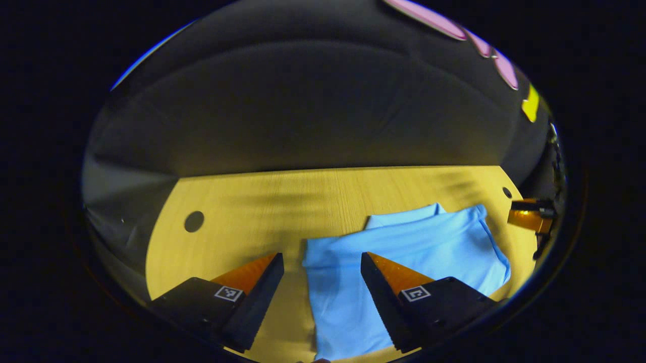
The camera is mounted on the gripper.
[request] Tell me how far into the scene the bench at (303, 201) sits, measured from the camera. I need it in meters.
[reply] 0.302
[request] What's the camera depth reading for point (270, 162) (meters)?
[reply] 0.282
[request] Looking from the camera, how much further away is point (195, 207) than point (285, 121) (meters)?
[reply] 0.094
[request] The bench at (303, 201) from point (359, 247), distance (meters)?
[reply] 0.139
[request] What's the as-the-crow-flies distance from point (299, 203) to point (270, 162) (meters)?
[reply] 0.101
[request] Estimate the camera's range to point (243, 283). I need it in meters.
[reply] 0.077
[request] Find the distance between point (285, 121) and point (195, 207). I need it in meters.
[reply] 0.302
